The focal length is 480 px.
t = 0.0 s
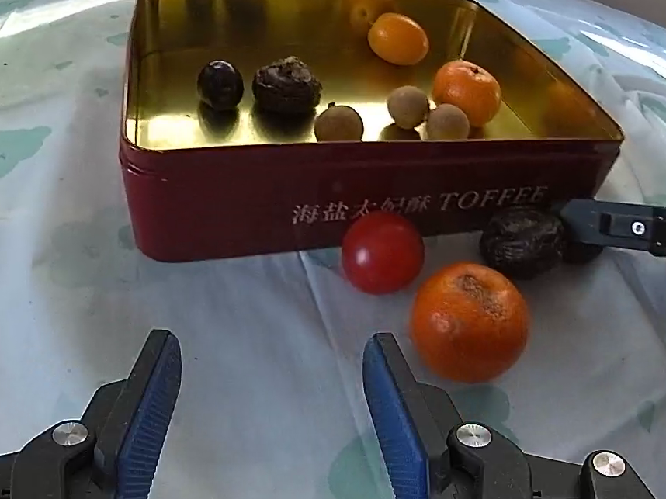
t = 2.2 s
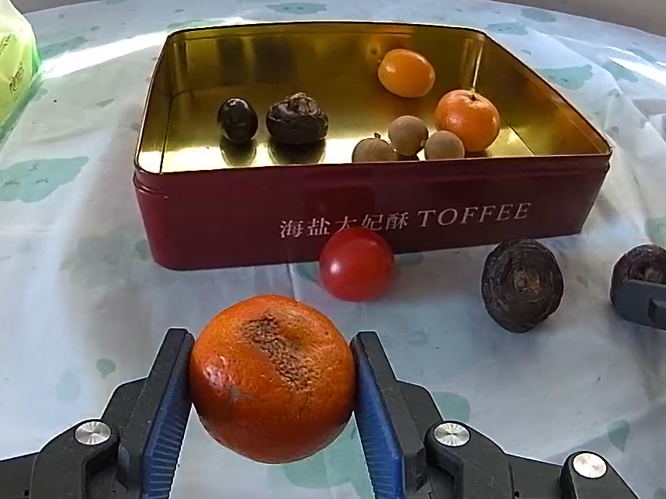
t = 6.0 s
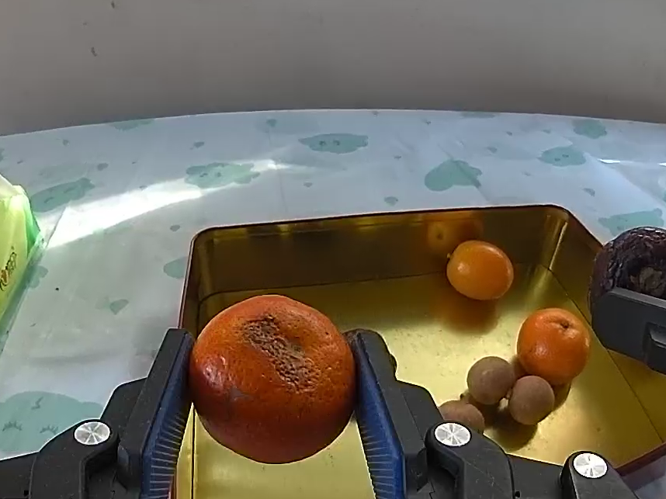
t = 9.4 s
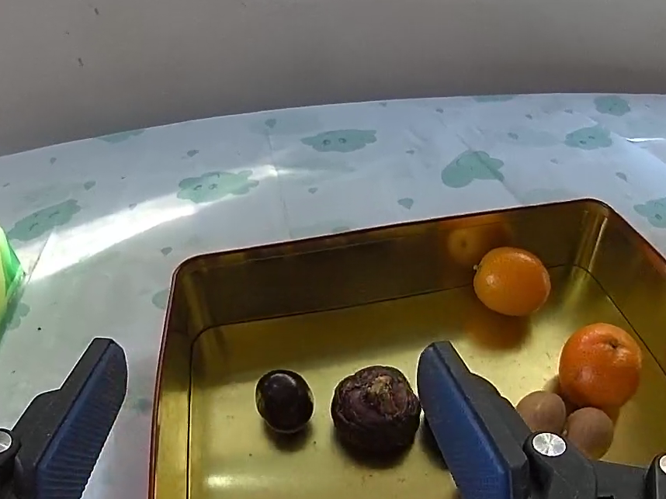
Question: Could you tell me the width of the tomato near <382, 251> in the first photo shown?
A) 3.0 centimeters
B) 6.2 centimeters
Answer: A

